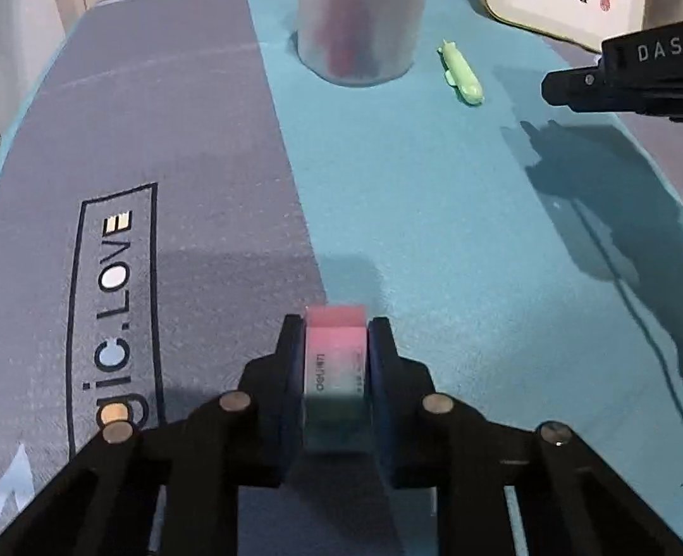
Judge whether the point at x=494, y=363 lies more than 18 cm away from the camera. No
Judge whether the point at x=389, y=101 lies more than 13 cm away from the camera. Yes
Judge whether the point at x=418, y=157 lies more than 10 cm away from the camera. Yes
